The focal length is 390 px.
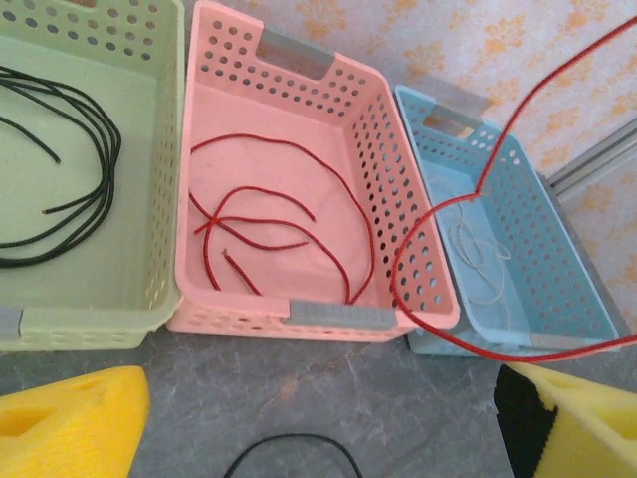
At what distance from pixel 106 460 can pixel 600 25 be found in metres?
0.629

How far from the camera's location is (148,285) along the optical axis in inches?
10.14

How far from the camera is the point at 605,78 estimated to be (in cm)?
54.2

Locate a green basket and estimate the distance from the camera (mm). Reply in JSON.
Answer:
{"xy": [164, 149], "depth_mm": 290}

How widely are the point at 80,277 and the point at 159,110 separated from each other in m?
0.162

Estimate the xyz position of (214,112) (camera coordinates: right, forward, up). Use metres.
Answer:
(-0.100, 0.395, 0.129)

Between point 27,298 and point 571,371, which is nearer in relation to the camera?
point 27,298

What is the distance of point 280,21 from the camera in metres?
0.406

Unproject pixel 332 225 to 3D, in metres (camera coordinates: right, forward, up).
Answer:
(0.019, 0.391, 0.014)

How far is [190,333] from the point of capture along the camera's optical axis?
279 millimetres

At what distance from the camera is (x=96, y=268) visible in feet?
0.873

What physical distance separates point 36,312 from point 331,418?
8.31 inches

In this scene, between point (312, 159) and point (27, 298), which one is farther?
point (312, 159)

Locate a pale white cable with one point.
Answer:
(478, 254)

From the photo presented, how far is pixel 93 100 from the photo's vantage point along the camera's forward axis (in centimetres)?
33.1

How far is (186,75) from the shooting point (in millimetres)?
291

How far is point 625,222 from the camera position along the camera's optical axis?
647 mm

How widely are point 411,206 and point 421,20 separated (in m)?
0.225

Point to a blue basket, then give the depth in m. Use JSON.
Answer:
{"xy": [557, 269], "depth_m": 0.442}

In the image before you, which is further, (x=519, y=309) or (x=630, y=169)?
(x=630, y=169)
